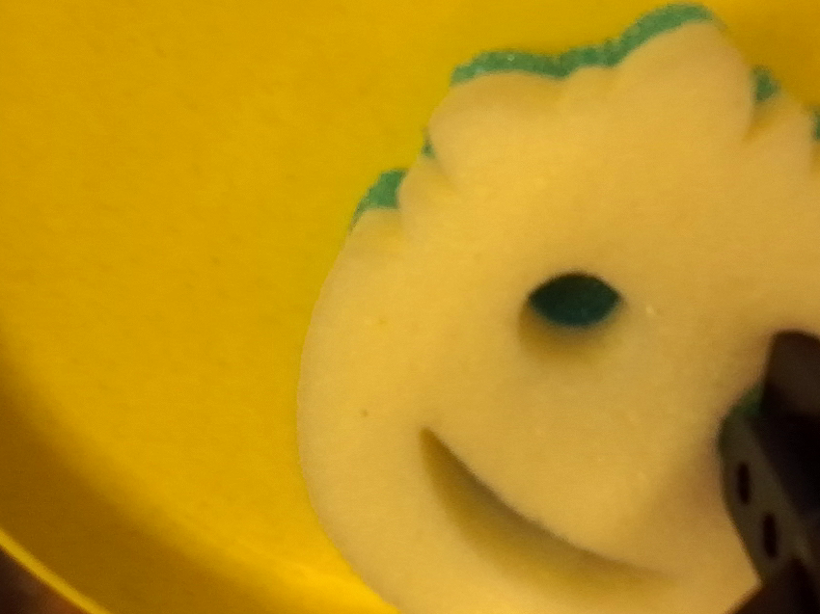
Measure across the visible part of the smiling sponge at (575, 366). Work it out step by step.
True size ≈ 9.6 cm
Opposite edges: (398, 608), (778, 91)
Size in the image = sqrt((778 - 398)^2 + (608 - 91)^2) = 642 px
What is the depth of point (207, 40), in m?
0.162
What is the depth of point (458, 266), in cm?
14.1
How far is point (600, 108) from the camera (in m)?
0.131
